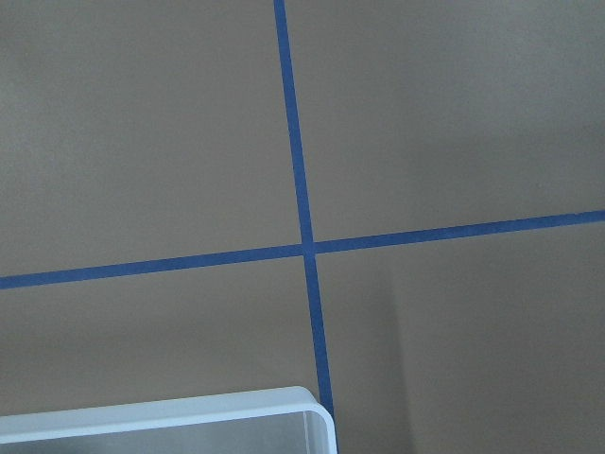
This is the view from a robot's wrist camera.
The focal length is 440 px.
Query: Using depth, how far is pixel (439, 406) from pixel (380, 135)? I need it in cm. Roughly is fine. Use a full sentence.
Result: Measured in 3D, the distance from pixel (439, 406) to pixel (380, 135) is 23 cm.
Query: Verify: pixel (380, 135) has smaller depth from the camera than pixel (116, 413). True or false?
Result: false
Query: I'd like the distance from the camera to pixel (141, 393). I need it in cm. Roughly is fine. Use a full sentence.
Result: From where the picture was taken, pixel (141, 393) is about 35 cm away.
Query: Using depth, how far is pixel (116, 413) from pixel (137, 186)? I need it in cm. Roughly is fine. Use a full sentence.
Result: As the crow flies, pixel (116, 413) to pixel (137, 186) is 18 cm.
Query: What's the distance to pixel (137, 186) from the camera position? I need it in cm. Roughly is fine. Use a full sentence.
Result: The camera sees pixel (137, 186) at a depth of 37 cm.
